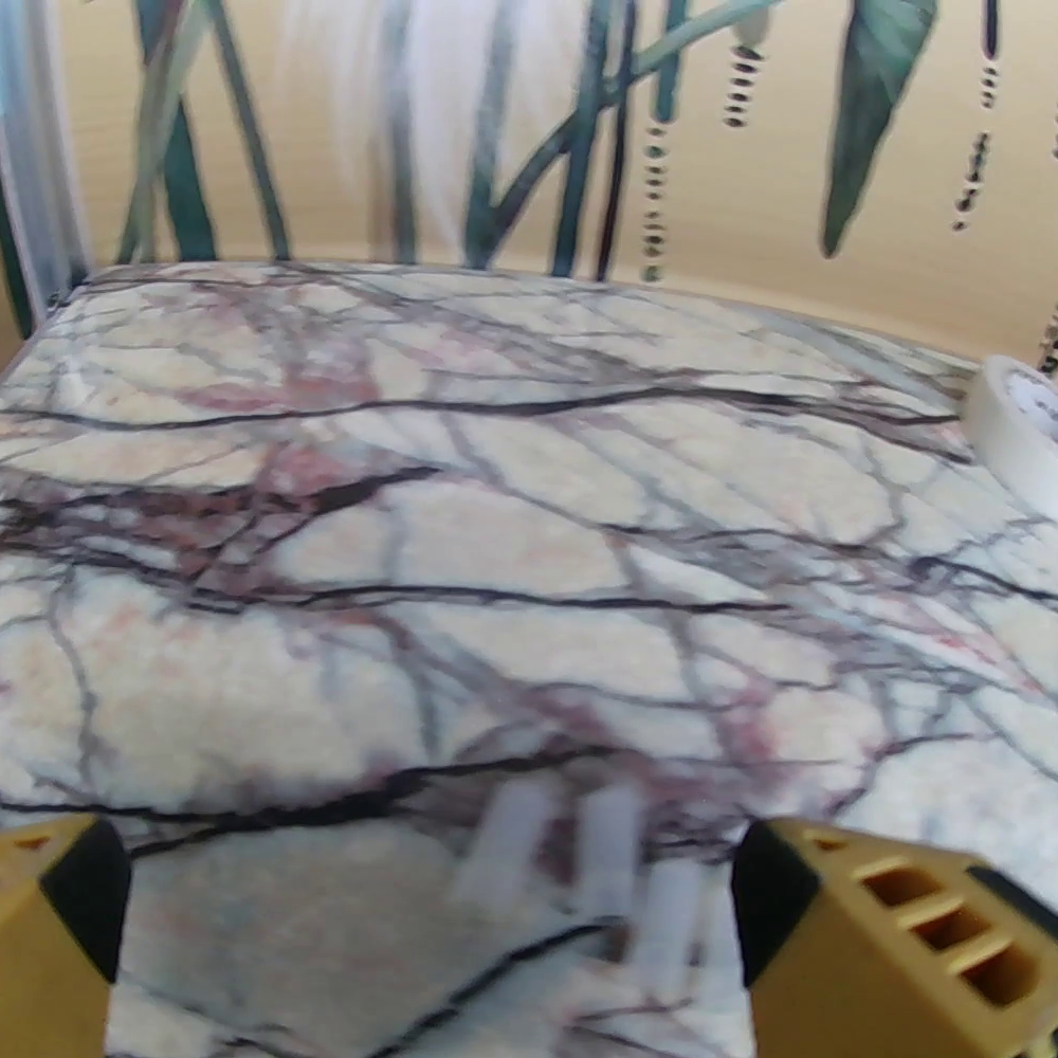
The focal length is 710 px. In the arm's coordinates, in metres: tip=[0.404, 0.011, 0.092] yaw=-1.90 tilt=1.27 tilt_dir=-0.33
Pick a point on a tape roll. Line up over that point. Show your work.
Tape roll: pixel (1015, 438)
Where the gripper would land: (402, 949)
Gap right in the image ~ 0.325 m
Gap up in the image ~ 0.180 m
Image right, in the arm's axes = (cos(yaw), sin(yaw)) = (cos(-1.90), sin(-1.90)) = (-0.323, -0.946)
Image up, in the arm's axes = (-sin(yaw), cos(yaw)) = (0.946, -0.323)
Move = gap right * image right + gap up * image up = 0.325 * (-0.323, -0.946) + 0.180 * (0.946, -0.323) = (0.065, -0.366) m
Target = tip + move = (0.404, 0.011) + (0.065, -0.366) = (0.469, -0.355) m
Distance to move = sqrt(0.065**2 + (-0.366)**2) = 0.372 m
Already lined up (within 0.02 m)? 0.372 >= 0.02, so no
